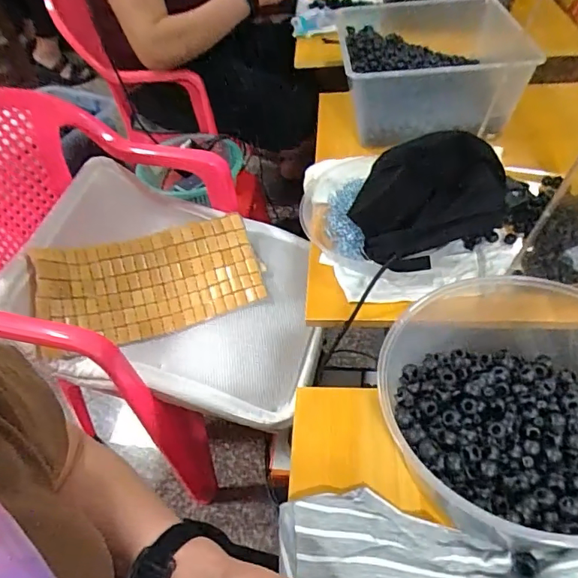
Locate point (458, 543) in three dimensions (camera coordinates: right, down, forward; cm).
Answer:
(13.3, 20.0, 38.5)

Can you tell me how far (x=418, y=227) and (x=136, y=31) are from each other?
879mm

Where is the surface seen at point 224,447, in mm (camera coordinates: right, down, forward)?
(-137, 335, 1029)

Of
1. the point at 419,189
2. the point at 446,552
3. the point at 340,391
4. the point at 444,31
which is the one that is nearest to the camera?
the point at 446,552

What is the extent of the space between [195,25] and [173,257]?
55.4cm

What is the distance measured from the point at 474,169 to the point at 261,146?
2.731 ft

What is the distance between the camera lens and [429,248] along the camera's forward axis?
1.892 ft

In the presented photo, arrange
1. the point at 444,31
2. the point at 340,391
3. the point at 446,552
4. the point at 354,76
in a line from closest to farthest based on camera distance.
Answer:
the point at 446,552 < the point at 340,391 < the point at 354,76 < the point at 444,31

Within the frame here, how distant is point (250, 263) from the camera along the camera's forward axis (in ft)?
2.88

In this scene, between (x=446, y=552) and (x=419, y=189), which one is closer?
(x=446, y=552)

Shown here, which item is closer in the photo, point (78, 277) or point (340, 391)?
point (340, 391)

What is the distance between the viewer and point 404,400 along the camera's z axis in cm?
41.9

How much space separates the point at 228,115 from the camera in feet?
4.13

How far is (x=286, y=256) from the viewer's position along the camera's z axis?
940mm

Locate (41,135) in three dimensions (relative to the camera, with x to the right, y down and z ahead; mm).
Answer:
(-437, -271, 862)

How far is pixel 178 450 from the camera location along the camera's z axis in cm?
84.7

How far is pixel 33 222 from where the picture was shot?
2.887ft

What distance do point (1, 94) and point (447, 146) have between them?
71.5cm

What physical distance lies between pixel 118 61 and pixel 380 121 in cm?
73.7

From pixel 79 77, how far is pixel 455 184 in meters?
2.41

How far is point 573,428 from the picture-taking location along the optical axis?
40.0 cm

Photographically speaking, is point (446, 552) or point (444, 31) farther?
point (444, 31)

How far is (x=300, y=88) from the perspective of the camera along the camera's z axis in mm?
1139
